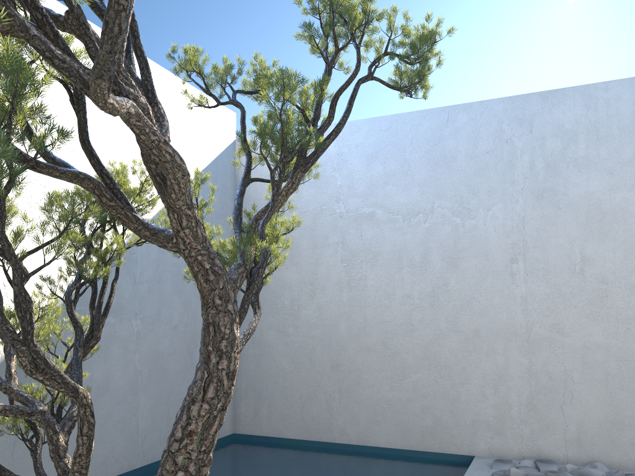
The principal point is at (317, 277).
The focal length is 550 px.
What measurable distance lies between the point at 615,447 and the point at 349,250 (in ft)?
8.02

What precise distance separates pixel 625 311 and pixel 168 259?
3351mm

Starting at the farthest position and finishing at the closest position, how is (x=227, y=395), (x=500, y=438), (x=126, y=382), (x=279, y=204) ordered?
(x=500, y=438), (x=126, y=382), (x=279, y=204), (x=227, y=395)

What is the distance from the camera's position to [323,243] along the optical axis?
478 cm

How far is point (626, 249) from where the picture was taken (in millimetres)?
3850

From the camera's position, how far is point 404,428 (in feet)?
14.4

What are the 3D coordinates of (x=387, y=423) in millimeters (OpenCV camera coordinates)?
(567, 1181, 4457)

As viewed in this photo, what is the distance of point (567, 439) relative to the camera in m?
3.92

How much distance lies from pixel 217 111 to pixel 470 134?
2.23 m

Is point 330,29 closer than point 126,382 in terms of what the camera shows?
Yes

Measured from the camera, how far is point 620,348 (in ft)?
12.6

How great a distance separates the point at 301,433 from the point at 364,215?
1.95 m

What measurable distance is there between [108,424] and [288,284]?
1923 millimetres

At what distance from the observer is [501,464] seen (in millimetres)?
3803

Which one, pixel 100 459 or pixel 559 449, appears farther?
pixel 559 449

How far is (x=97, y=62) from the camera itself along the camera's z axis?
1079mm

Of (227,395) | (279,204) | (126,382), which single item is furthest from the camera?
(126,382)

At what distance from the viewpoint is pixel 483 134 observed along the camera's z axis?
4.29 meters

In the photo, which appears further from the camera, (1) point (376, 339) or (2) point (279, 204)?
(1) point (376, 339)

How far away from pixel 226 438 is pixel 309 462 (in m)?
1.05

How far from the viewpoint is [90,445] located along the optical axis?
1802mm

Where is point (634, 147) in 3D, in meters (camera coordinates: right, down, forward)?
(2.24, -0.92, 3.87)

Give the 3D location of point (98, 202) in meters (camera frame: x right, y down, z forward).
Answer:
(-0.73, -0.25, 1.82)
